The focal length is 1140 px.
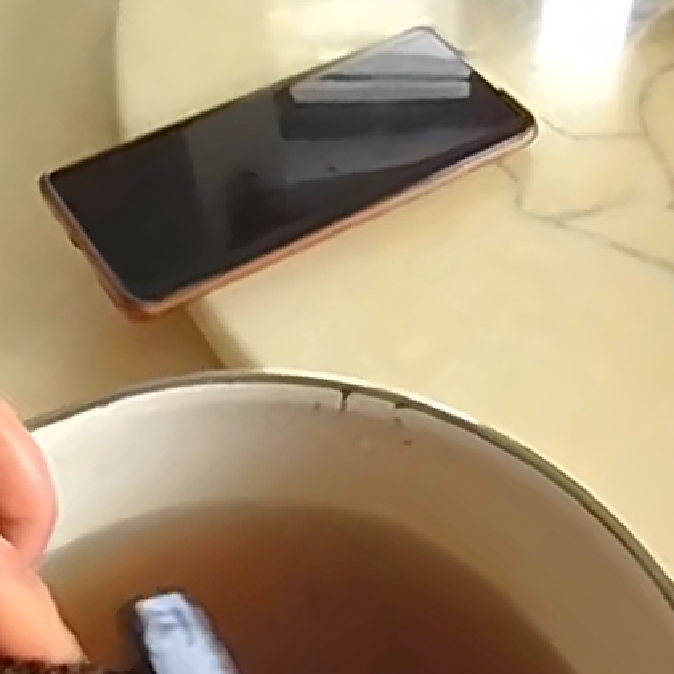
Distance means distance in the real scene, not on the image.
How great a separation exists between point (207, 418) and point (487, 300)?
111mm

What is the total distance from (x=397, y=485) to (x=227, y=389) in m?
0.049

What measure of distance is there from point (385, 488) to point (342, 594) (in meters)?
0.030

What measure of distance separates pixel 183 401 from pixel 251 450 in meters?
0.021

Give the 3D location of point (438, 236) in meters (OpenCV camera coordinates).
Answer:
(0.034, -0.033, 0.375)

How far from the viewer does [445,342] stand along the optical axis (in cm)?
35.1

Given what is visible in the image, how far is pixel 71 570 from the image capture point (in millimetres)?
291

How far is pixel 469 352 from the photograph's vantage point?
0.348 meters

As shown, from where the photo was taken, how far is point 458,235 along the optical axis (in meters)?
0.375

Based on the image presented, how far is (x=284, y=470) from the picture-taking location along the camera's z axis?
0.959 feet

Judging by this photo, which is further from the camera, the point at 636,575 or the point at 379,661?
the point at 379,661

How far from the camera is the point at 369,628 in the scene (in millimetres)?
291

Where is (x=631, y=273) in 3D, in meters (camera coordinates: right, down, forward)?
(0.095, -0.021, 0.364)

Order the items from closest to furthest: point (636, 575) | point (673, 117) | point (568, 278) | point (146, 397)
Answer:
point (636, 575) → point (146, 397) → point (568, 278) → point (673, 117)

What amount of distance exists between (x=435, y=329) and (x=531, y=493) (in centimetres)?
9.4

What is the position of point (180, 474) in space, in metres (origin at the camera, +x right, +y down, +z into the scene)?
(-0.040, 0.035, 0.293)

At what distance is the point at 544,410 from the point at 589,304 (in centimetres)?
4.3

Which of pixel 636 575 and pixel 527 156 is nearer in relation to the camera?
pixel 636 575

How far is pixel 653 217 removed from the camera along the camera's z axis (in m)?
0.382

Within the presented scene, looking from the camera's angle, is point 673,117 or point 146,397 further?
point 673,117

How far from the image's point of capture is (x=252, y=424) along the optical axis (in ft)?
0.952

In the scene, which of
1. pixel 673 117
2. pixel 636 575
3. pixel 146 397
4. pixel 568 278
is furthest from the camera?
pixel 673 117

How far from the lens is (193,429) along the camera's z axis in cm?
29.0
